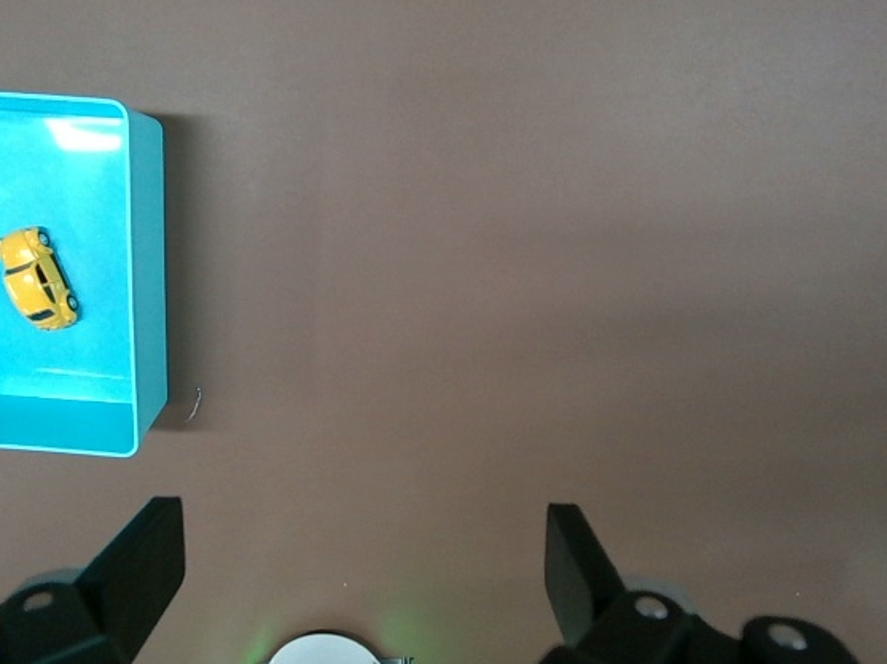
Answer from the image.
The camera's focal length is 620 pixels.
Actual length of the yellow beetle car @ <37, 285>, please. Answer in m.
0.105 m
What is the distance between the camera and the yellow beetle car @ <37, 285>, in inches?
23.8 in
